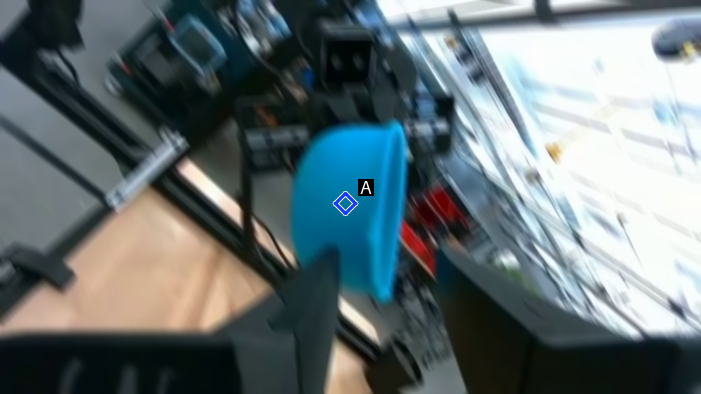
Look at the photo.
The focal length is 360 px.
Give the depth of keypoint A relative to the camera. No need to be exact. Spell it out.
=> twelve centimetres
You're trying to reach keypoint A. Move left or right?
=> left
